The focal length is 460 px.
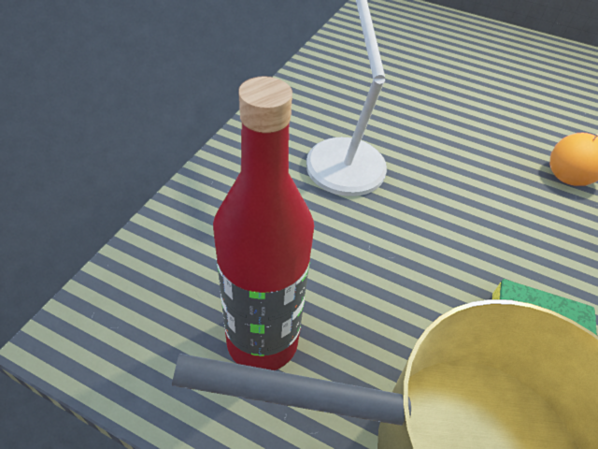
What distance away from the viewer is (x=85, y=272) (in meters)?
0.529

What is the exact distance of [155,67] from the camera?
244.4cm

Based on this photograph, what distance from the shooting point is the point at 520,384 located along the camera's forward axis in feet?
1.547

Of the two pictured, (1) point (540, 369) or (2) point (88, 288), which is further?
(2) point (88, 288)

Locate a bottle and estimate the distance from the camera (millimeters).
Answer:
(263, 235), 315 millimeters

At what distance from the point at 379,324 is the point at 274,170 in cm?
28.3

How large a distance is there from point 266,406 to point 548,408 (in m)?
0.277

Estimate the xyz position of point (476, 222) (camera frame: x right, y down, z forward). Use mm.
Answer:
(237, -3, 620)

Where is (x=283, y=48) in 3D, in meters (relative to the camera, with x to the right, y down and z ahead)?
(-0.088, -1.010, 2.660)

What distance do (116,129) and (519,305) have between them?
204.1cm

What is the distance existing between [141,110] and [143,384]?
197.4 centimetres

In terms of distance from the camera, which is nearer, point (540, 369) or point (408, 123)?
point (540, 369)

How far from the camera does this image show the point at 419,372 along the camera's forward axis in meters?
0.473

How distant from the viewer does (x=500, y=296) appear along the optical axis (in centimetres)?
51.1

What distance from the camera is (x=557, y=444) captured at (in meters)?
0.436

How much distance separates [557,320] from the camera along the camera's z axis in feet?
1.311

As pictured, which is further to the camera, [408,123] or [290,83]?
[290,83]

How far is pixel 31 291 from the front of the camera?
60.53 inches
